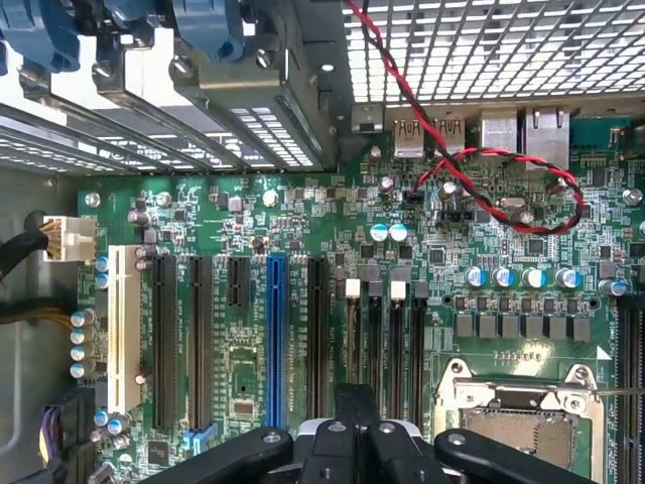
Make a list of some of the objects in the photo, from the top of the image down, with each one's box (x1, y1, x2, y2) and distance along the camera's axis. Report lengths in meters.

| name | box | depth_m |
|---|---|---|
| blue plastic latch | [172, 0, 244, 62] | 0.082 |
| blue plastic latch | [0, 0, 80, 73] | 0.085 |
| green motherboard | [79, 118, 645, 483] | 0.206 |
| silver capacitor | [378, 175, 395, 195] | 0.185 |
| silver capacitor | [127, 211, 150, 226] | 0.203 |
| white power connector | [43, 216, 96, 262] | 0.200 |
| white expansion slot | [107, 246, 141, 413] | 0.200 |
| black expansion slot | [152, 255, 177, 430] | 0.205 |
| blue expansion slot | [266, 255, 289, 429] | 0.196 |
| black expansion slot | [187, 256, 214, 431] | 0.203 |
| black expansion slot | [228, 256, 251, 308] | 0.197 |
| black expansion slot | [307, 257, 330, 418] | 0.194 |
| silver capacitor | [598, 279, 628, 297] | 0.176 |
| black expansion slot | [616, 295, 645, 484] | 0.179 |
| black memory slot | [368, 297, 383, 412] | 0.192 |
| black memory slot | [410, 298, 427, 432] | 0.189 |
| black memory slot | [347, 298, 362, 383] | 0.180 |
| black memory slot | [389, 301, 405, 419] | 0.191 |

